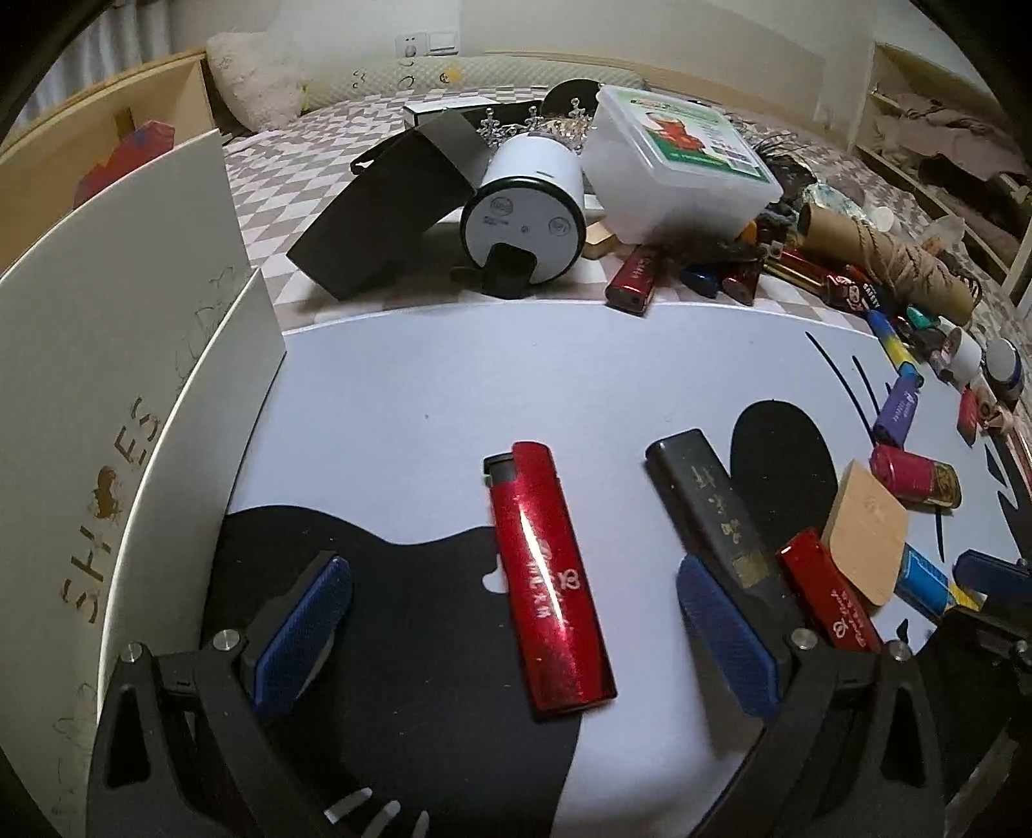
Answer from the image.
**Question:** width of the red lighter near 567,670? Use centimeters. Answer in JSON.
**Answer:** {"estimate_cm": 2.1}

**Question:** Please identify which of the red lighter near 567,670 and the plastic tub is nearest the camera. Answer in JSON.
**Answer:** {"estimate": "red lighter"}

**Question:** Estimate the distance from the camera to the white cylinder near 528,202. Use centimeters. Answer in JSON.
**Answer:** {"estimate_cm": 15.8}

